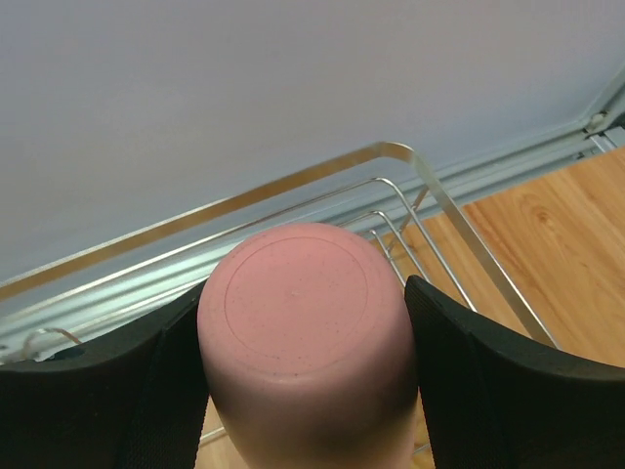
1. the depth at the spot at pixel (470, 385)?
90 millimetres.
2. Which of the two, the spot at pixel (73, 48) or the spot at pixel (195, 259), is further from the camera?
The spot at pixel (195, 259).
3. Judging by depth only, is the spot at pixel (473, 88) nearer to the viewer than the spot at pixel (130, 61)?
No.
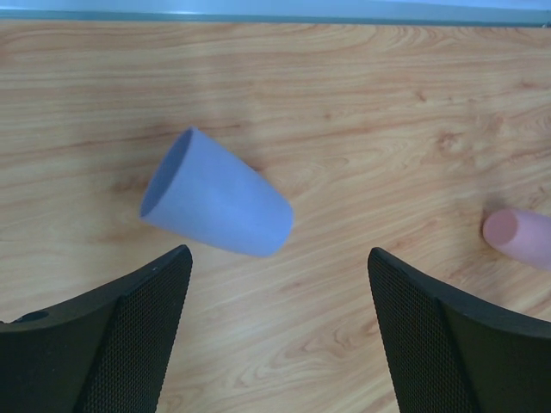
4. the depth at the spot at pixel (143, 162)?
276 millimetres.
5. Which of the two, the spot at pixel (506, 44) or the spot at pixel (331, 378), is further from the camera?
The spot at pixel (506, 44).
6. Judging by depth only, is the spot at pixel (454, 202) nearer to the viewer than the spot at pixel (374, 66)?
No.
